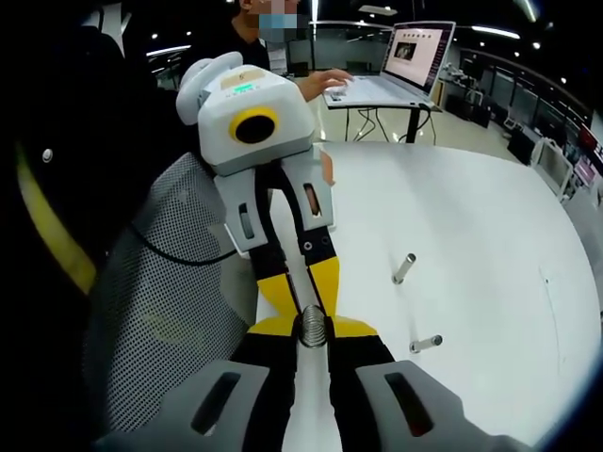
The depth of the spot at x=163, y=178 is 17.9 centimetres.
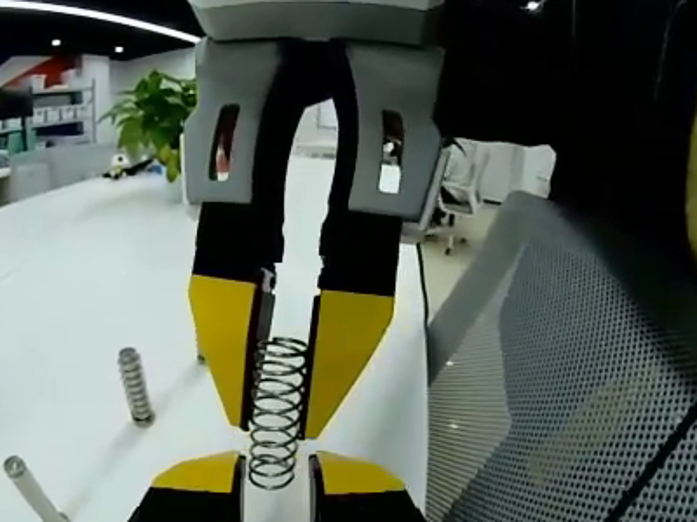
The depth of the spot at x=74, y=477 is 14.4 centimetres.
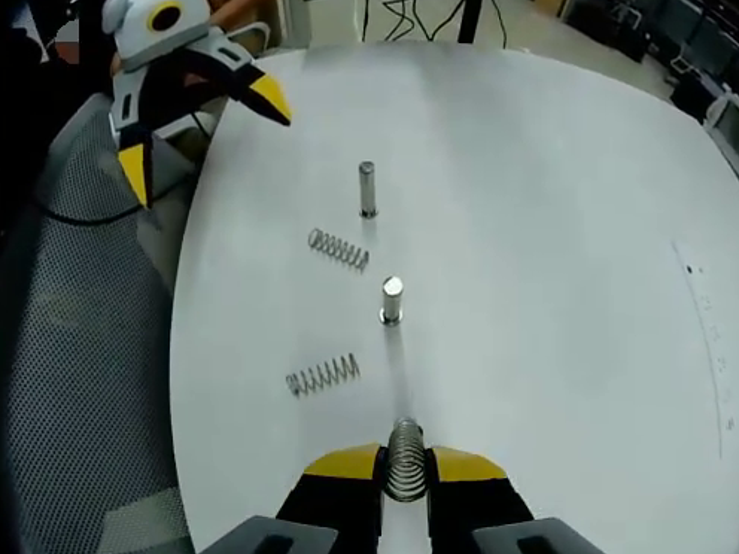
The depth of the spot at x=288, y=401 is 21.2 centimetres.
